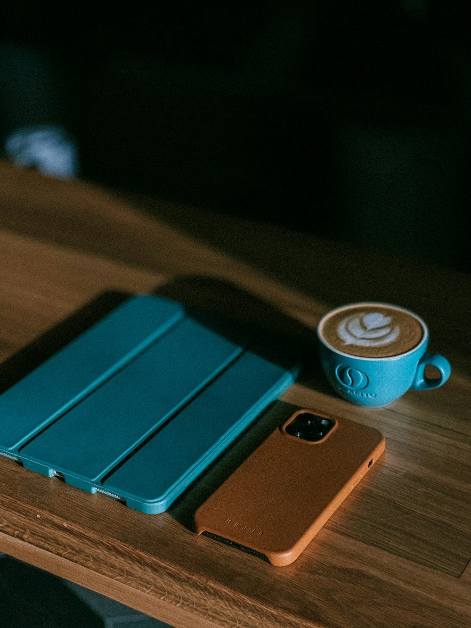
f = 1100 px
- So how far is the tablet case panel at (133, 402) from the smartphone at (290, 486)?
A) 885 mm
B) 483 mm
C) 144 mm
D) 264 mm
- C
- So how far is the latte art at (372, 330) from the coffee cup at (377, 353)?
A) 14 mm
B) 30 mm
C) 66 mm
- B
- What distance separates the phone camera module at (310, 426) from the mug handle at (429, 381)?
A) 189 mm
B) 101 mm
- B
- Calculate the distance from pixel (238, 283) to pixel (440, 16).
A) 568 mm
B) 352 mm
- B
